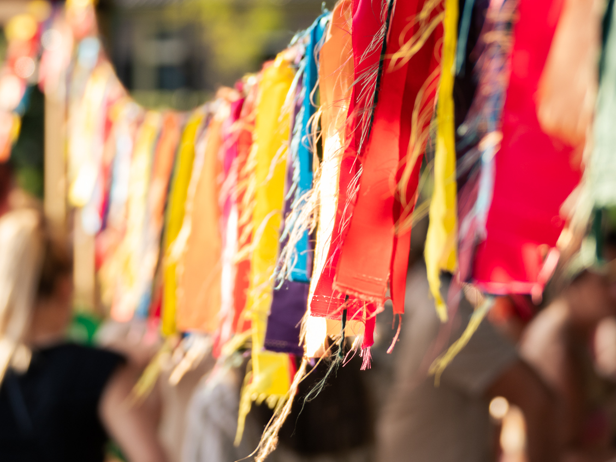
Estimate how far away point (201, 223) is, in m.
4.460
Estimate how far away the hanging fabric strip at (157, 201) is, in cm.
510.6
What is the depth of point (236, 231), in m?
4.371
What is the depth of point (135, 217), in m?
5.399
